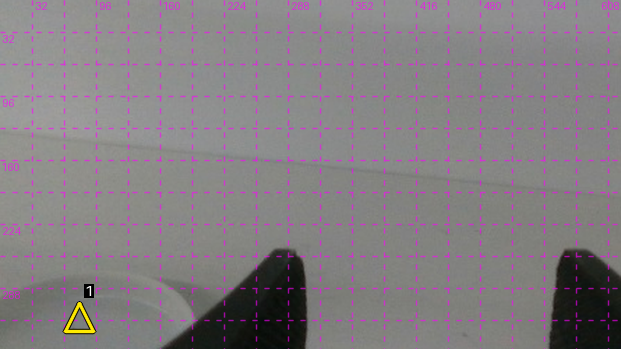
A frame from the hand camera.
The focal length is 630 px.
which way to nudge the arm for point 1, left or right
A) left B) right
A
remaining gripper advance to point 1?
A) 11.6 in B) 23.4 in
A
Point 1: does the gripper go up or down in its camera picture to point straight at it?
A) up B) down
B
